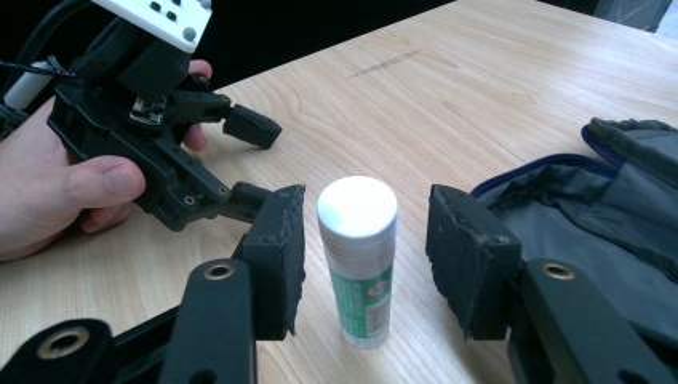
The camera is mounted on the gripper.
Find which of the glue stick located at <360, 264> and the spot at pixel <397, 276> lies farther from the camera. the spot at pixel <397, 276>
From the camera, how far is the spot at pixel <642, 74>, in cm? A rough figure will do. 31 cm
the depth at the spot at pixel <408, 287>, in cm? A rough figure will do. 19 cm
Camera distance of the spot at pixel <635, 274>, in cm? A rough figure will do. 18 cm
